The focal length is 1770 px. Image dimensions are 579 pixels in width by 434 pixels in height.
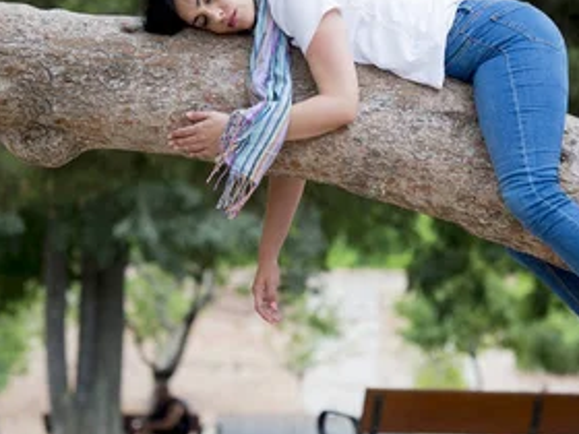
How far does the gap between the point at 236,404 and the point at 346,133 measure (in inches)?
1649

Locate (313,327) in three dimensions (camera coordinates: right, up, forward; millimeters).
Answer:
(551, -2544, 40961)

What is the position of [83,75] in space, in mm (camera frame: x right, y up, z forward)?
(-579, 400, 5040)

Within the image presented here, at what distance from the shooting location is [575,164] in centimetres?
485

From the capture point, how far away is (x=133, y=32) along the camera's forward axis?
16.7 ft

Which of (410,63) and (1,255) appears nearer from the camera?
(410,63)

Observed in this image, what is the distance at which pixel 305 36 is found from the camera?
4888 millimetres

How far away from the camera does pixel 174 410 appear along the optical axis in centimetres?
3132

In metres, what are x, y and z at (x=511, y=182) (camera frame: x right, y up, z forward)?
(0.59, 0.09, 4.70)

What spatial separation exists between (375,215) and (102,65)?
991 cm

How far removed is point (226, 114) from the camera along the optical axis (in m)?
4.90

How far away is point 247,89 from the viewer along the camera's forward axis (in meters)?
4.96

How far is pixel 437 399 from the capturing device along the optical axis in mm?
11927

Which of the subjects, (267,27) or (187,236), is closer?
(267,27)

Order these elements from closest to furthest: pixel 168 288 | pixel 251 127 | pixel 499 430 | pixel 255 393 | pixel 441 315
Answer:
pixel 251 127 → pixel 499 430 → pixel 441 315 → pixel 168 288 → pixel 255 393

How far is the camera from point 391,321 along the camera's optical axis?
4928 cm

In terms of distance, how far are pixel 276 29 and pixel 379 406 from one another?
6.89m

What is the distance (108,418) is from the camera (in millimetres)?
26592

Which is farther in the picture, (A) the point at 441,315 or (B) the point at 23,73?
(A) the point at 441,315

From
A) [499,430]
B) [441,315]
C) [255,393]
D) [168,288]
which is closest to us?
[499,430]

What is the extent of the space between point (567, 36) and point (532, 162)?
8.52 metres

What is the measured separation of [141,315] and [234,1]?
33.8m

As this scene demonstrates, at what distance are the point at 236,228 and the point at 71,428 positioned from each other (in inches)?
168
